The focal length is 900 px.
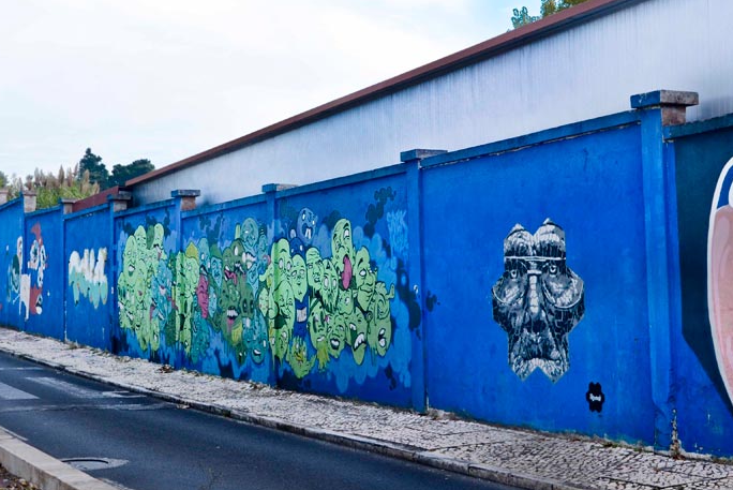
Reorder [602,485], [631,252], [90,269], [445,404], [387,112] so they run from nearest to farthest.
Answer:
[602,485] < [631,252] < [445,404] < [387,112] < [90,269]

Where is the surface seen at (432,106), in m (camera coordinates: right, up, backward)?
(1.03, 2.15, -13.95)

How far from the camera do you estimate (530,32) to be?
11.6 m

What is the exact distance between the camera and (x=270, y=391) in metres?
14.4

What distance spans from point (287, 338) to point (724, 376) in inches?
314

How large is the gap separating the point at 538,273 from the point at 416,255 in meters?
2.26

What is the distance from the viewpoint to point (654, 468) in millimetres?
7961

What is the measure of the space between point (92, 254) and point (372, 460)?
15291 millimetres

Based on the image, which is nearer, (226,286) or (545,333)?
(545,333)

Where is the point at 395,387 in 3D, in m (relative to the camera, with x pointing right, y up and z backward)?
(0.40, -1.92, -12.22)

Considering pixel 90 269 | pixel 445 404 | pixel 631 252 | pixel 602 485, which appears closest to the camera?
pixel 602 485

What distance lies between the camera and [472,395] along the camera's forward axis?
36.1 feet

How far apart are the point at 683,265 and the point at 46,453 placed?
644 centimetres

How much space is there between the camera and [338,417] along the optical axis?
11.5 metres

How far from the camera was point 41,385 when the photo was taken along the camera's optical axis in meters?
15.2

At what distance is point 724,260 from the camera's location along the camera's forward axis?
26.2 feet

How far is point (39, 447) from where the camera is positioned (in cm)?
939

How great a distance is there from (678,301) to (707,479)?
1.71 meters

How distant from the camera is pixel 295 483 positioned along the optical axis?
7.95 meters

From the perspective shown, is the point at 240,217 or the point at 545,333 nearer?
the point at 545,333

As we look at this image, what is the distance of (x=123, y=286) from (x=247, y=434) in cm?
1096

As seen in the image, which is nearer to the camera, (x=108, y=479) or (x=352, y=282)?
(x=108, y=479)

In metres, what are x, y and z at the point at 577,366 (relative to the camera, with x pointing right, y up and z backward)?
(2.20, -1.26, -9.50)
